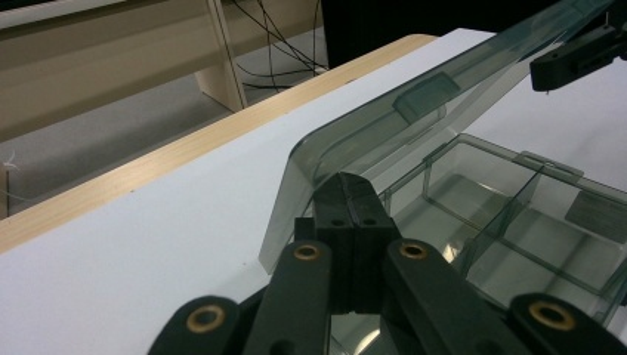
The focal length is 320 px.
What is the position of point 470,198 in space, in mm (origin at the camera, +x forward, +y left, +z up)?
(267, -131, -18)

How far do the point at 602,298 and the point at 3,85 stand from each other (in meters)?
1.623

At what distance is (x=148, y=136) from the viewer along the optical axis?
1.738m

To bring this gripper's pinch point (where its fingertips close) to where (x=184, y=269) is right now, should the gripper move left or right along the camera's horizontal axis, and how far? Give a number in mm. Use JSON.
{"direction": "left", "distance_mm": 110}

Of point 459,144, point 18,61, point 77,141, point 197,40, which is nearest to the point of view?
point 459,144

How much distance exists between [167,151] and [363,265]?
40.3cm

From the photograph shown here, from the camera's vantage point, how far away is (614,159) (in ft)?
0.935

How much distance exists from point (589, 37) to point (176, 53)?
1535 mm

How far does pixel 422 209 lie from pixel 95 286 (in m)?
0.263

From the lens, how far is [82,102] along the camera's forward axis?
1.300 metres

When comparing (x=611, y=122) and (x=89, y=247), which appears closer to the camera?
(x=89, y=247)

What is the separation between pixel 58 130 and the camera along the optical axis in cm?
190.7

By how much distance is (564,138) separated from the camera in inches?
12.44

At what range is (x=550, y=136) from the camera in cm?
32.0

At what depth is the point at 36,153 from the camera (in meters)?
1.730

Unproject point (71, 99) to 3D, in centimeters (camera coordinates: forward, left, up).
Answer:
(127.1, 96.7, 31.0)

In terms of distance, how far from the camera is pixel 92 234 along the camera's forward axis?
0.286m

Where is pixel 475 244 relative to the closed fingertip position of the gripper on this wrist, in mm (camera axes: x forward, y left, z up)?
(84, -91, -34)

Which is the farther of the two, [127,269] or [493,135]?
[493,135]

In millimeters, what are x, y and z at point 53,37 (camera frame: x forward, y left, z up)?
(1146, 935, 503)

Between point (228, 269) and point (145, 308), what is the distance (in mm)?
61

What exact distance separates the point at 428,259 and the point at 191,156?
386 mm

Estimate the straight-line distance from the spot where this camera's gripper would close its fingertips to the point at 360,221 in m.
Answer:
0.034

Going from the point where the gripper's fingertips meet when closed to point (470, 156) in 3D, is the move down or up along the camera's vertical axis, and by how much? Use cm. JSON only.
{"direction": "up", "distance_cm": 2.5}

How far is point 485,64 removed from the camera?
15.8 centimetres

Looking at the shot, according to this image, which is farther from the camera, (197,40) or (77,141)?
(77,141)

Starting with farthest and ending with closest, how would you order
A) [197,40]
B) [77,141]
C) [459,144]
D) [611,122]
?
[77,141]
[197,40]
[611,122]
[459,144]
